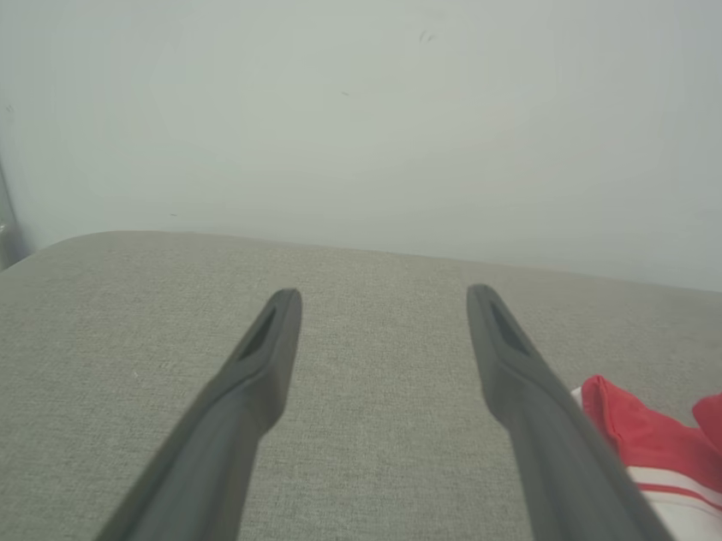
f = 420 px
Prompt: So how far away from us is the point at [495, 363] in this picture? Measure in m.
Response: 0.078

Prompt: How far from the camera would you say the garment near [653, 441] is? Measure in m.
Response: 0.240

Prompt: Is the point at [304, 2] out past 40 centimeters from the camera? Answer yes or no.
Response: Yes.

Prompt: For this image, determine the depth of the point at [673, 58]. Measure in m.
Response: 0.569

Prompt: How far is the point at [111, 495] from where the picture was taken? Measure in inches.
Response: 8.9

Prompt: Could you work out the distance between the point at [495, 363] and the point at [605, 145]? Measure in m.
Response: 0.698

